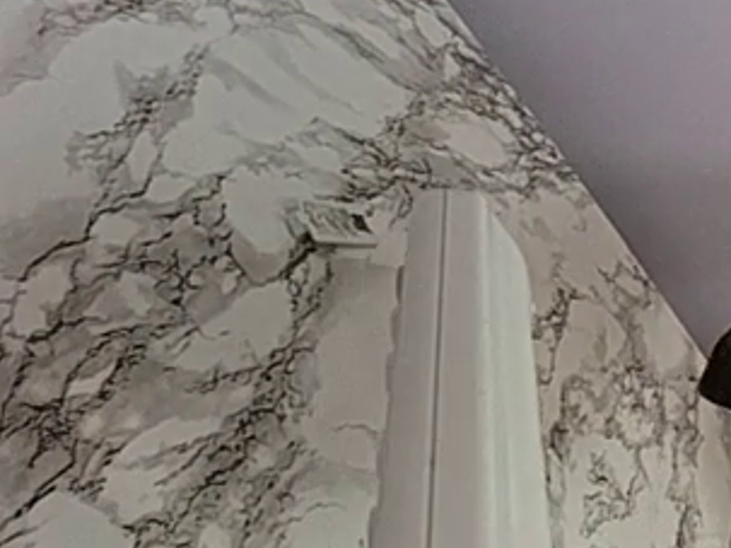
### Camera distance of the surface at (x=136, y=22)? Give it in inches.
14.4 inches

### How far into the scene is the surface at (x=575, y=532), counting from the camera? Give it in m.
0.390 metres

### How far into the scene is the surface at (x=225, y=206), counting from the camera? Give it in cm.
34.5 centimetres

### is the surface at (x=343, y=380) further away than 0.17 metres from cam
yes

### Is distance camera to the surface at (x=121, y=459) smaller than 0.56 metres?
yes

